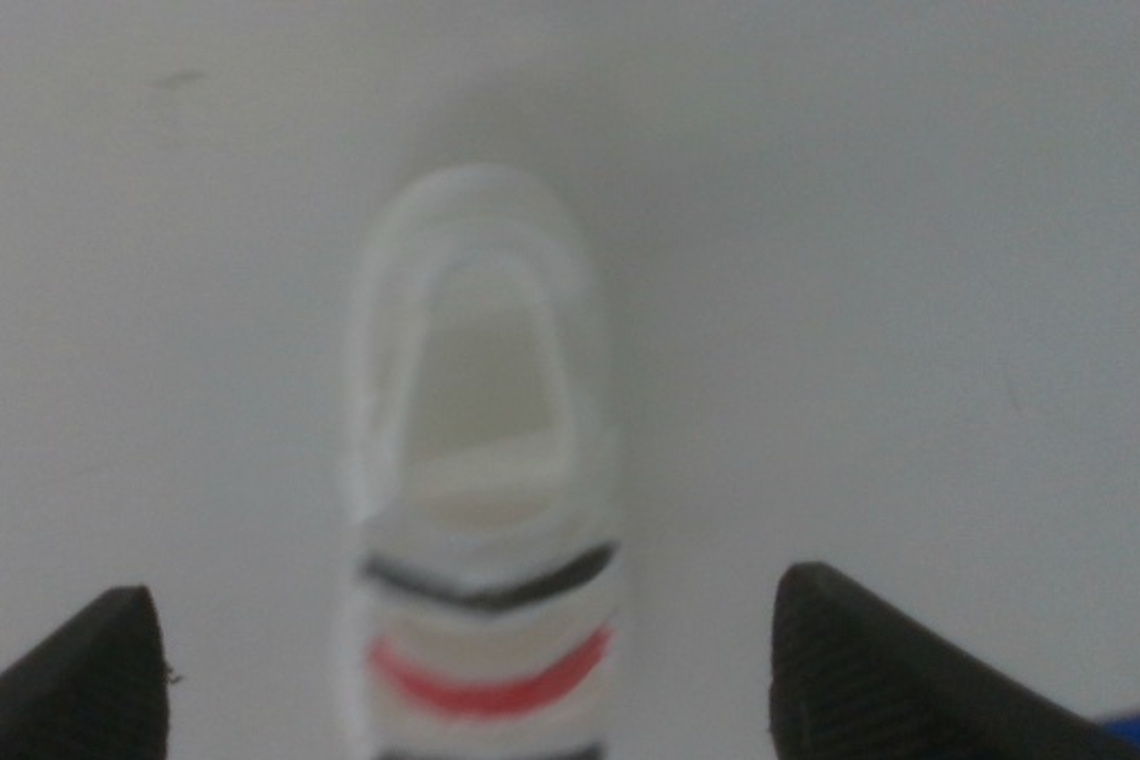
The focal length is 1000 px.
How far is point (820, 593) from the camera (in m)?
0.11
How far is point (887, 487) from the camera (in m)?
0.20
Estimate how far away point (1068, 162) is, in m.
0.19
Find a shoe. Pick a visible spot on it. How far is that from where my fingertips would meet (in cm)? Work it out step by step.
Where the fingertips would meet: pixel (486, 643), depth ~ 11.9 cm
Shoe: pixel (480, 451), depth ~ 19.7 cm
Ahead = object depth - fingertip depth = 19.7 - 11.9 = 7.8 cm
Right of the fingertips ~ 0.1 cm
Down from the fingertips ~ -1.9 cm
Distance = sqrt(ahead**2 + right**2 + down**2) = sqrt(7.8**2 + 0.1**2 + (-1.9)**2) = 8.0 cm
